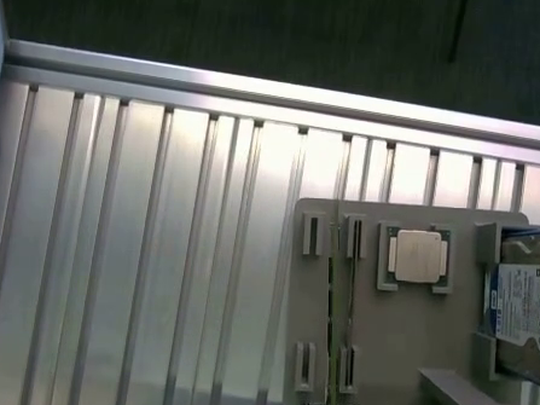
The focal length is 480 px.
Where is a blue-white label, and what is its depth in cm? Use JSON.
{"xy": [524, 291], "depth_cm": 34.3}
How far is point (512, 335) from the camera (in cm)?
35.6
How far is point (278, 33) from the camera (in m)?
1.257
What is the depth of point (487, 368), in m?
0.380
